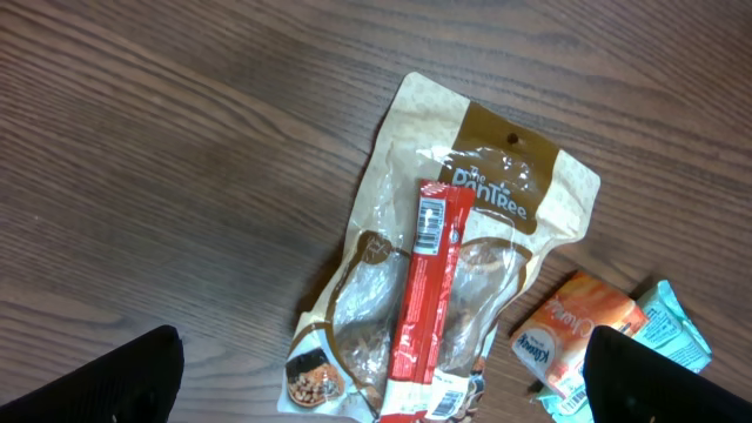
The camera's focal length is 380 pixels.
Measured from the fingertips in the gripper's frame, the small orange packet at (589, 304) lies 14 centimetres right, 9 centimetres down and 13 centimetres forward.
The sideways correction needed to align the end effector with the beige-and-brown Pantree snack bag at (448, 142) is 4 centimetres right.
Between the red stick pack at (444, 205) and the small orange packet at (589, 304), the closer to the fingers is the red stick pack.
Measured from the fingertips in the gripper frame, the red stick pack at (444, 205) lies 4 centimetres right, 2 centimetres down and 13 centimetres forward.
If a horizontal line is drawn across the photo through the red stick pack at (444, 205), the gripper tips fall below it.
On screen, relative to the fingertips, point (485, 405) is lower.
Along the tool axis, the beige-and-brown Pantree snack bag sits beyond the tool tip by 15 centimetres.
